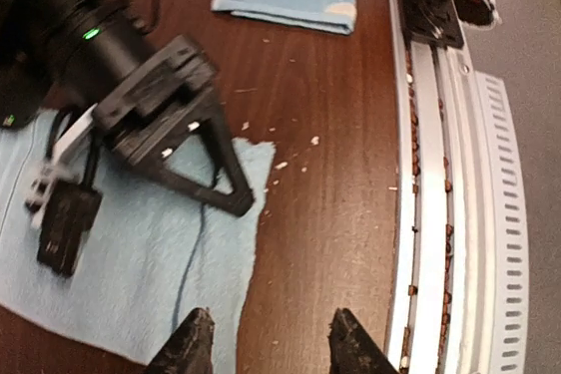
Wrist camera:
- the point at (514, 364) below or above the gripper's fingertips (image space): below
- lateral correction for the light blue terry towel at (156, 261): left
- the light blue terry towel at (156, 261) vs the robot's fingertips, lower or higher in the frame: higher
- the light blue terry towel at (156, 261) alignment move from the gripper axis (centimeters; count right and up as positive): -7.3, -6.1
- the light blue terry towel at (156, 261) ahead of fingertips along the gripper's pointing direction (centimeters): 9.1
